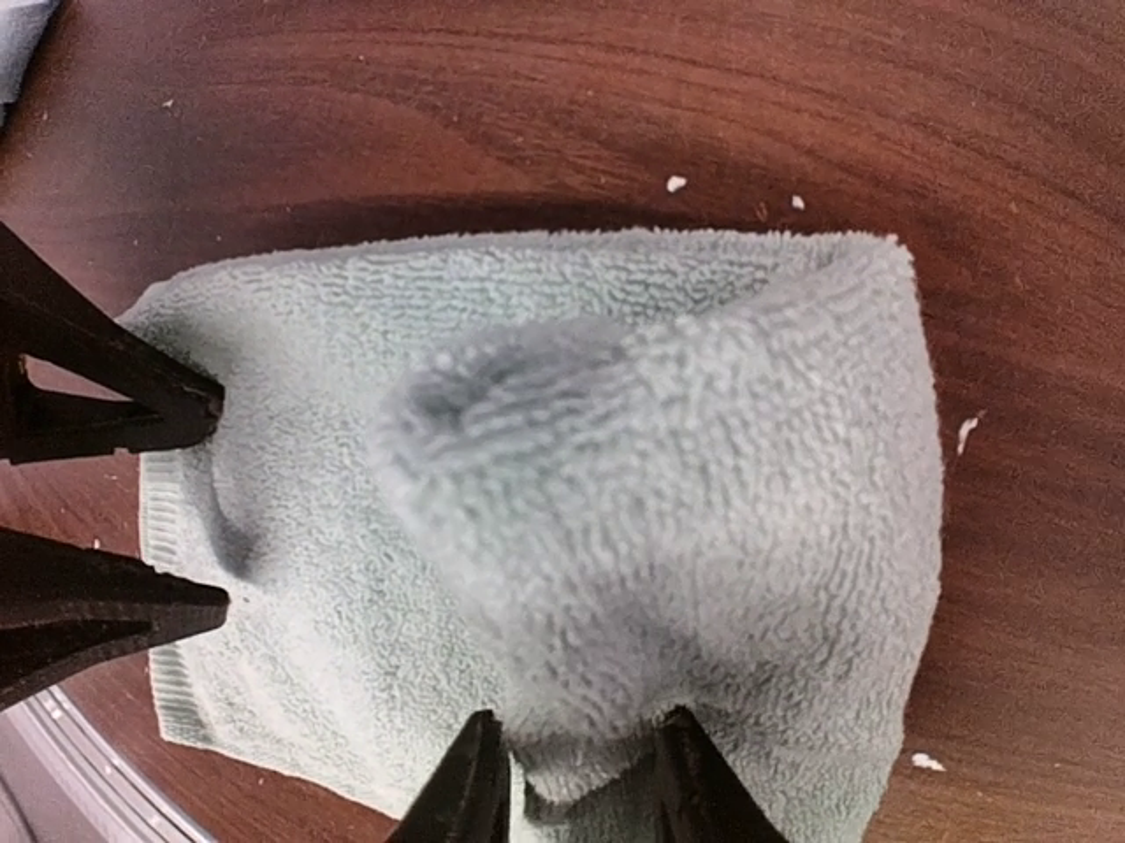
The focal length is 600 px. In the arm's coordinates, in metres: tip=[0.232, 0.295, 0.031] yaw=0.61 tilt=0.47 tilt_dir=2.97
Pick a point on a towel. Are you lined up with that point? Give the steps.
Towel: pixel (575, 483)
Where the gripper would land: (580, 736)
Error right in the image ≈ 0.006 m
Error up in the image ≈ 0.048 m
Image right, in the arm's axes = (cos(yaw), sin(yaw)) = (cos(0.61), sin(0.61)) = (0.820, 0.573)
Image up, in the arm's axes = (-sin(yaw), cos(yaw)) = (-0.573, 0.820)
Move = error right · image right + error up · image up = 0.006 · (0.820, 0.573) + 0.048 · (-0.573, 0.820) = (-0.023, 0.043) m
New position = tip + move = (0.232, 0.295) + (-0.023, 0.043) = (0.209, 0.338) m
Distance to move = √((-0.023)² + 0.043²) = 0.049 m
Lined up (within 0.02 m)? 0.049 ≥ 0.02, so no
